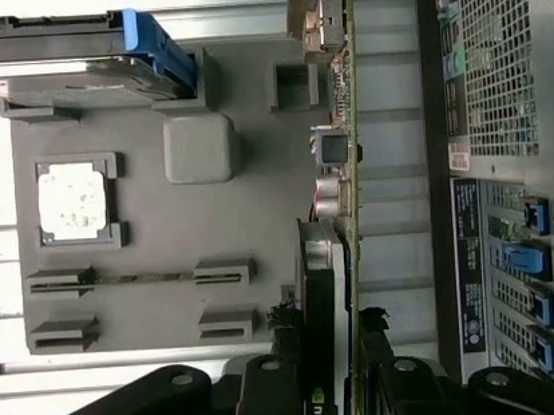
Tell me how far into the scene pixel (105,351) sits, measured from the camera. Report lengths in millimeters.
~377 mm

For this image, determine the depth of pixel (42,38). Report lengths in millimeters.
~211 mm

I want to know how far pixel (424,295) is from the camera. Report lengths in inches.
~14.7 in

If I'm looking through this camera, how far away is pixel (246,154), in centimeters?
~36.4 cm

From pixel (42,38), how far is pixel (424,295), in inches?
~11.4 in

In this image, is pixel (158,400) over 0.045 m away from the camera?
Yes

